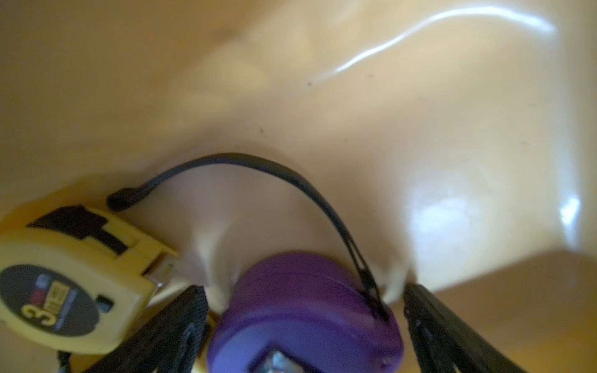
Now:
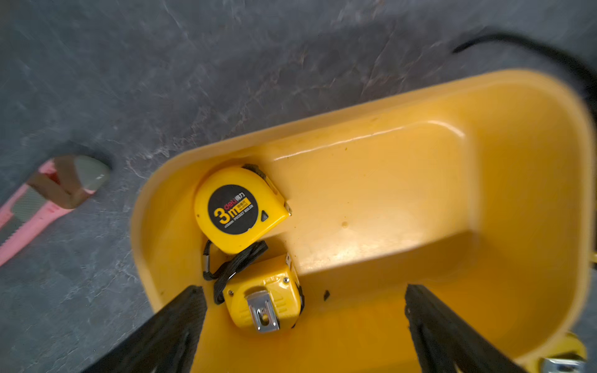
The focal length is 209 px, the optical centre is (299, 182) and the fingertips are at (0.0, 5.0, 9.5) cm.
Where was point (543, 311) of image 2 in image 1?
out of view
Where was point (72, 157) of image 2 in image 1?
out of view
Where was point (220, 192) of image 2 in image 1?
[8, 281]
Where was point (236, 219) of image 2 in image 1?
[65, 315]
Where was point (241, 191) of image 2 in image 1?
[38, 272]
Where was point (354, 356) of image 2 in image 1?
out of view
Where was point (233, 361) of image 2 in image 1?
out of view
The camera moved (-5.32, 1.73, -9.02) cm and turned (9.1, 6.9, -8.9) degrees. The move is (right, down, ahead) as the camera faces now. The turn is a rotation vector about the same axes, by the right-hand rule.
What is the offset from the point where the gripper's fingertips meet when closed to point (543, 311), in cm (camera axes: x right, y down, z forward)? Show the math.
Match in image 1: out of view, so can't triangulate
Depth by eye ≈ 13.6 cm
Right of the camera ≈ 16.0 cm
Down from the camera ≈ 7.9 cm
Offset = (right, down, depth) − fingertips = (16.0, 7.9, 13.6) − (0.0, 5.0, 9.5) = (16.0, 2.9, 4.1) cm
Between the fingers? no
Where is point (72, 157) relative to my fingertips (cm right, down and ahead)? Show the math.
Match in image 1: out of view, so can't triangulate
Depth by eye ≈ 15.2 cm
Right of the camera = (x − centre x) × depth / focal length = (72 − 299) × 15.2 / 209 = -16.5 cm
Down from the camera = (y − centre y) × depth / focal length = (157 − 182) × 15.2 / 209 = -1.8 cm
Offset = (right, down, depth) − fingertips = (-16.5, -1.8, 15.2) − (0.0, 5.0, 9.5) = (-16.5, -6.8, 5.7) cm
Between the fingers? no
